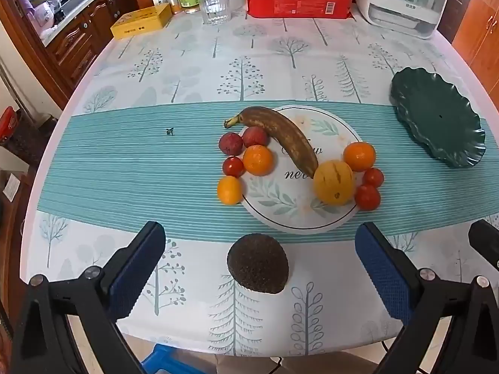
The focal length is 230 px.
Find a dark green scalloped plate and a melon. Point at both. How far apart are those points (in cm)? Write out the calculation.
Dark green scalloped plate: pixel (441, 119), depth ≈ 33.8 cm
Melon: pixel (332, 180), depth ≈ 25.0 cm
Gap in the image plane ≈ 29.0 cm
Depth gap = 33.8 - 25.0 = 8.8 cm
Distance = sqrt(gap in the image plane^2 + depth gap^2) = sqrt(29.0^2 + 8.8^2) = 30.3 cm
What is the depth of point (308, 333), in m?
0.206
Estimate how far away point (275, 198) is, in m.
0.294
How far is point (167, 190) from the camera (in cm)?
30.5
